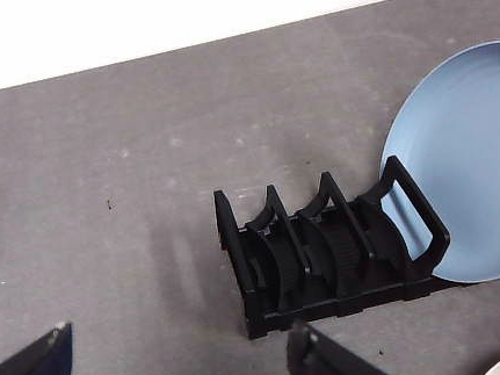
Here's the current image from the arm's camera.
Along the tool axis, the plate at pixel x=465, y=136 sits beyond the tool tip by 36 cm.
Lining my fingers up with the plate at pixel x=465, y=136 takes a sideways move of 26 cm to the right.
